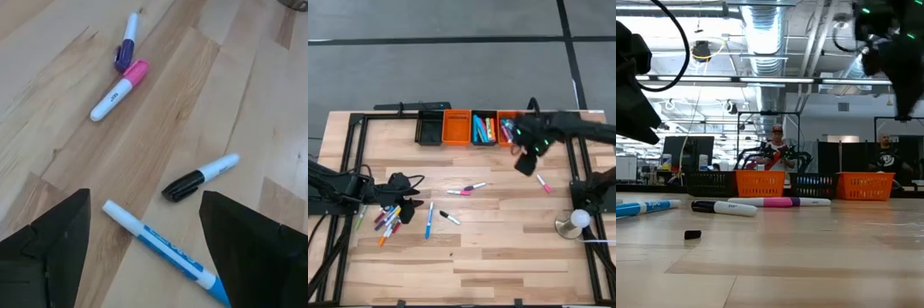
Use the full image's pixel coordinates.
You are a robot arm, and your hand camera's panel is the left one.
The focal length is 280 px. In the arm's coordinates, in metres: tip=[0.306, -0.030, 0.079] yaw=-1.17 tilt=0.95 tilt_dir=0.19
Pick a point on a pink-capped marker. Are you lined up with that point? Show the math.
Pink-capped marker: at (119, 90)
Spot straight below the gripper: (99, 255)
Error right in the picture ≈ 0.007 m
Error up in the picture ≈ 0.131 m
Picture right, in the arm's axes = (cos(yaw), sin(yaw)) = (cos(-1.17), sin(-1.17)) = (0.390, -0.921)
Picture up, in the arm's axes = (-sin(yaw), cos(yaw)) = (0.921, 0.390)
Move = error right × picture right + error up × picture up = 0.007 × (0.390, -0.921) + 0.131 × (0.921, 0.390) = (0.123, 0.045) m
New position = tip + move = (0.306, -0.030) + (0.123, 0.045) = (0.429, 0.015) m
Length of the move = √(0.123² + 0.045²) = 0.131 m
Lined up (within 0.02 m)? 0.131 ≥ 0.02, so no
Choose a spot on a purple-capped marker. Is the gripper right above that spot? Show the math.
Purple-capped marker: at (126, 45)
Spot straight below the gripper: (99, 255)
Error right in the picture ≈ 0.013 m
Error up in the picture ≈ 0.190 m
Picture right, in the arm's axes = (cos(yaw), sin(yaw)) = (cos(-1.17), sin(-1.17)) = (0.390, -0.921)
Picture up, in the arm's axes = (-sin(yaw), cos(yaw)) = (0.921, 0.390)
Move = error right × picture right + error up × picture up = 0.013 × (0.390, -0.921) + 0.190 × (0.921, 0.390) = (0.180, 0.062) m
New position = tip + move = (0.306, -0.030) + (0.180, 0.062) = (0.486, 0.032) m
Length of the move = √(0.180² + 0.062²) = 0.190 m
Lined up (within 0.02 m)? 0.190 ≥ 0.02, so no
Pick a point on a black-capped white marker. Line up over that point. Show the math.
Black-capped white marker: at (198, 178)
Spot straight below the gripper: (99, 255)
Error right in the picture ≈ 0.073 m
Error up in the picture ≈ 0.060 m
Picture right, in the arm's axes = (cos(yaw), sin(yaw)) = (cos(-1.17), sin(-1.17)) = (0.390, -0.921)
Picture up, in the arm's axes = (-sin(yaw), cos(yaw)) = (0.921, 0.390)
Move = error right × picture right + error up × picture up = 0.073 × (0.390, -0.921) + 0.060 × (0.921, 0.390) = (0.084, -0.044) m
New position = tip + move = (0.306, -0.030) + (0.084, -0.044) = (0.390, -0.074) m
Length of the move = √(0.084² + (-0.044)²) = 0.095 m
Lined up before moving (within 0.02 m)? 0.095 ≥ 0.02, so no
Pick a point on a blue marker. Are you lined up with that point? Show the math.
Blue marker: at (165, 252)
Spot straight below the gripper: (99, 255)
Error right in the picture ≈ 0.044 m
Error up in the picture ≈ 0.003 m
Picture right, in the arm's axes = (cos(yaw), sin(yaw)) = (cos(-1.17), sin(-1.17)) = (0.390, -0.921)
Picture up, in the arm's axes = (-sin(yaw), cos(yaw)) = (0.921, 0.390)
Move = error right × picture right + error up × picture up = 0.044 × (0.390, -0.921) + 0.003 × (0.921, 0.390) = (0.020, -0.039) m
New position = tip + move = (0.306, -0.030) + (0.020, -0.039) = (0.326, -0.069) m
Length of the move = √(0.020² + (-0.039)²) = 0.044 m
Lined up (within 0.02 m)? 0.044 ≥ 0.02, so no
